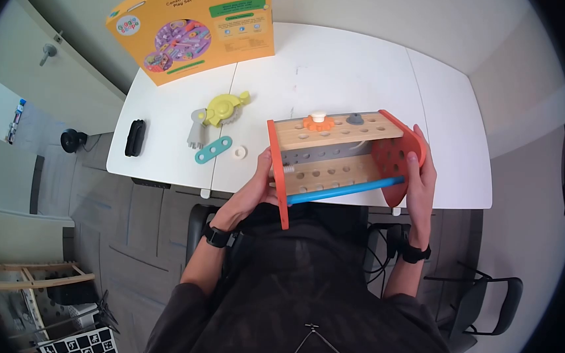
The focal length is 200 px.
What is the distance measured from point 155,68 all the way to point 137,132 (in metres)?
0.201

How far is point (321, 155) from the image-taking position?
1.465 feet

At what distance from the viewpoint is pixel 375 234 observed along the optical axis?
61.5 cm

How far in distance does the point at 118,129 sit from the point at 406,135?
2.608ft

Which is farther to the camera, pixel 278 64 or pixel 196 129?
pixel 278 64

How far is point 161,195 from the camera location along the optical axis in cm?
118.9

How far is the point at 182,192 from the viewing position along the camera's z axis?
1205 mm

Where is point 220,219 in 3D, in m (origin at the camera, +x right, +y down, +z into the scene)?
(-0.110, 0.078, 0.348)

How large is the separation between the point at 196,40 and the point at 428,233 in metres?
0.679

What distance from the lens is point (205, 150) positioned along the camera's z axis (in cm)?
48.4

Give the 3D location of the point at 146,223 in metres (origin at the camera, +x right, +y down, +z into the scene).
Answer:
(-0.937, 0.338, 1.154)

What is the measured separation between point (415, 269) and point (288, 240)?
312 millimetres

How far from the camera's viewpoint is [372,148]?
444 mm

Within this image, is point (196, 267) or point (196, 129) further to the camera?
point (196, 129)

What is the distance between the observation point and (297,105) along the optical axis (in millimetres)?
512

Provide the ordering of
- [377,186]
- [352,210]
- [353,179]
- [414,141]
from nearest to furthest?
1. [414,141]
2. [377,186]
3. [353,179]
4. [352,210]

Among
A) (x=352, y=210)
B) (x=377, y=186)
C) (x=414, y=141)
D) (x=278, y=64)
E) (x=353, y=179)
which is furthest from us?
(x=352, y=210)

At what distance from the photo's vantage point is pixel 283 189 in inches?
10.58

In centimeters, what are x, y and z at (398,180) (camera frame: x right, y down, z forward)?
(21.6, 0.8, 33.4)

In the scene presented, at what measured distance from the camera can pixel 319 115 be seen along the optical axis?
327 mm

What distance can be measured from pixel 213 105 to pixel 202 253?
35.2cm

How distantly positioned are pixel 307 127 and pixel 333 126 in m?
0.046
